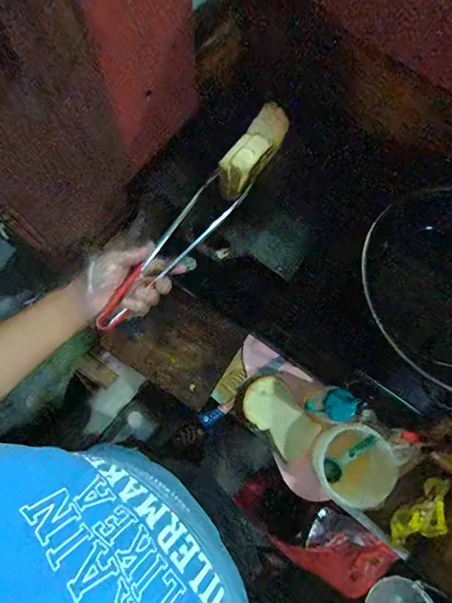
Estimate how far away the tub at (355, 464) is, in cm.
62.0
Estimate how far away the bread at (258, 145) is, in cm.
57.7
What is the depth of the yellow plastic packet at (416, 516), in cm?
61.7
